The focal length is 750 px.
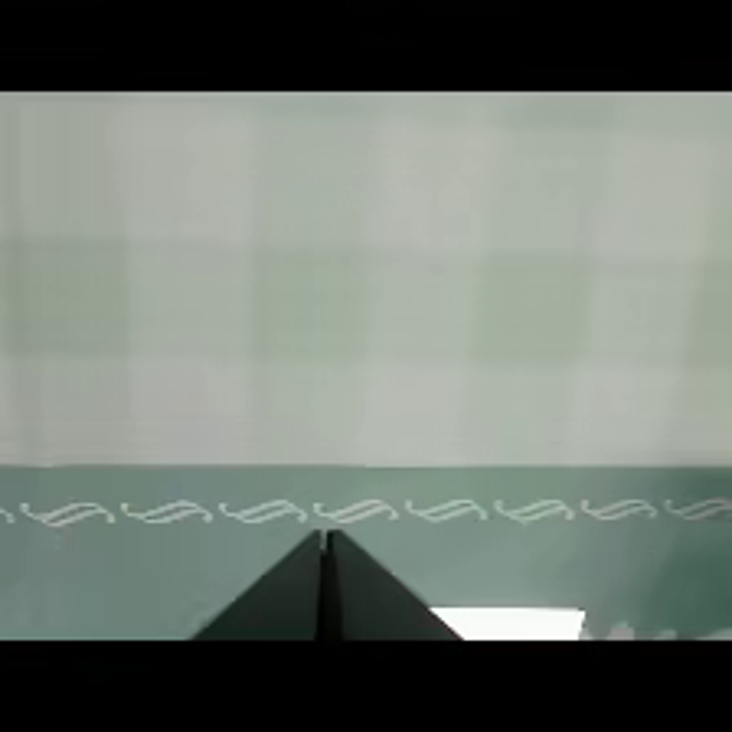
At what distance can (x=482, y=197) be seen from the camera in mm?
263

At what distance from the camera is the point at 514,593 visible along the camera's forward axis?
0.33 m

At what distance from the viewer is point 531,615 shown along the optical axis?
0.33 m

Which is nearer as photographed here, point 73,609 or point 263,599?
point 263,599

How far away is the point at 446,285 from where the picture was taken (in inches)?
10.72

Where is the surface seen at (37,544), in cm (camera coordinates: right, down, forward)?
(-11.0, 5.4, 29.4)

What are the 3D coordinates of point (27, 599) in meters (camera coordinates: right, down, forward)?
(-0.116, 0.077, 0.299)

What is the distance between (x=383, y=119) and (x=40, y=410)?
0.16 metres

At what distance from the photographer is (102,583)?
0.30 m

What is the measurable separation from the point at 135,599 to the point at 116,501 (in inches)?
1.80

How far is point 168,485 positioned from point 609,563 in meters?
0.19

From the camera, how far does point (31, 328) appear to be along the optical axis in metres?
0.26

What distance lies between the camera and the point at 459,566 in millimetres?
320

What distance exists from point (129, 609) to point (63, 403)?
3.65 inches

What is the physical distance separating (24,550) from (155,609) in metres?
0.06

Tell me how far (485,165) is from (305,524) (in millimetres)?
153

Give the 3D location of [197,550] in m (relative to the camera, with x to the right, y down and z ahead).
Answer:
(-0.049, 0.058, 0.303)

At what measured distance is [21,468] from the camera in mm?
283

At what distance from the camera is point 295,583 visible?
0.512ft

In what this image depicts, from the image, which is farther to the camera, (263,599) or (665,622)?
(665,622)
